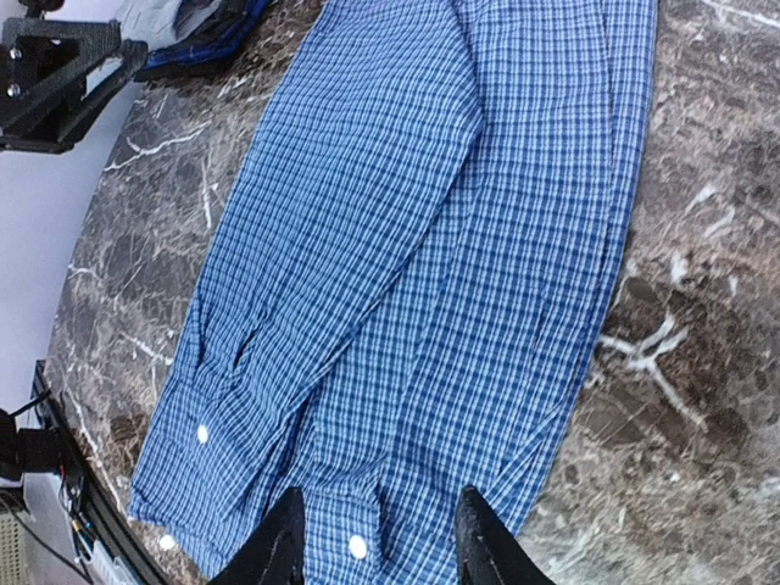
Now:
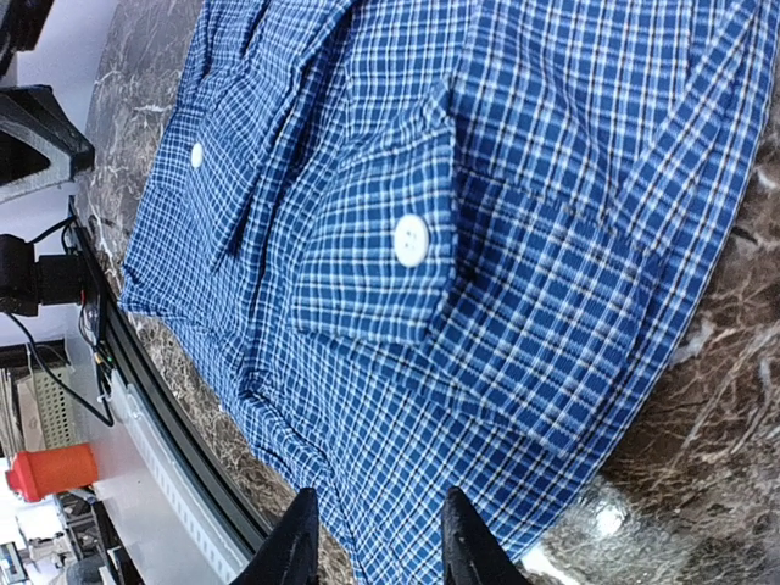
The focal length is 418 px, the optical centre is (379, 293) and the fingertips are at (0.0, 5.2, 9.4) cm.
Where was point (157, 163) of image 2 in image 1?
[162, 419]
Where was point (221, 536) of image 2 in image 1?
out of view
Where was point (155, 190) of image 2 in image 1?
[159, 437]
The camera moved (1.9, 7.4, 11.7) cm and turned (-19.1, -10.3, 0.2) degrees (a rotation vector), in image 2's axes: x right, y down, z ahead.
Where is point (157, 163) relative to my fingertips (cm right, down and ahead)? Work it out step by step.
Same point in image 1: (162, 419)
Lens distortion: too large to triangulate
Estimated depth ≈ 22.7 cm
Right of the camera ≈ -13.8 cm
Down from the camera ≈ -8.1 cm
Offset = (right, down, depth) − fingertips = (-13.8, -8.1, 22.7) − (0.0, 5.2, 9.4) = (-13.8, -13.3, 13.3) cm
Between the fingers? no
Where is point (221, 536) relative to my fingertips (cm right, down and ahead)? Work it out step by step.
Same point in image 1: out of view, so can't triangulate
Estimated depth ≈ 24.7 cm
Right of the camera ≈ -11.2 cm
Down from the camera ≈ 17.3 cm
Offset = (right, down, depth) − fingertips = (-11.2, 17.3, 24.7) − (0.0, 5.2, 9.4) = (-11.2, 12.1, 15.3) cm
Between the fingers? no
